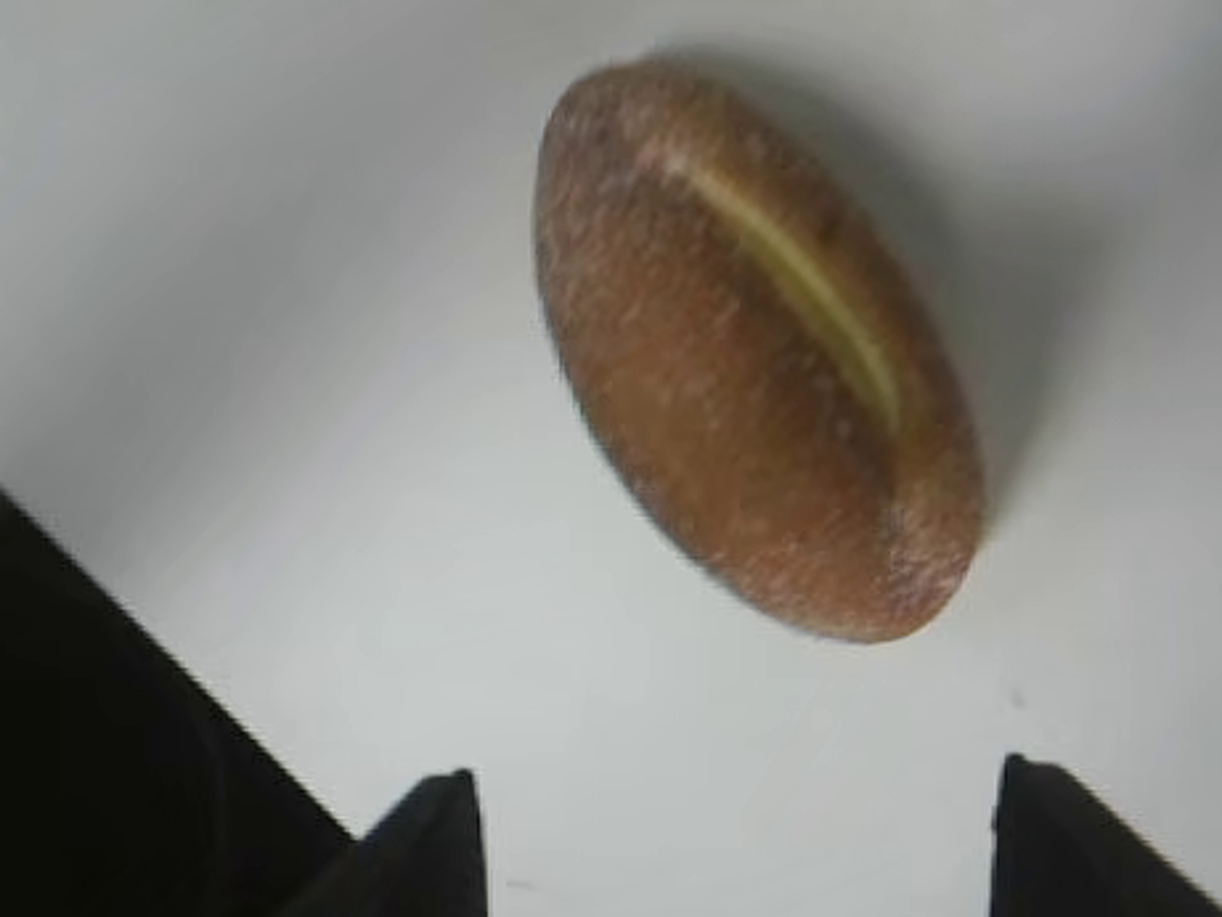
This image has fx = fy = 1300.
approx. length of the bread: 11.3 cm
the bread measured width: 5.9 cm
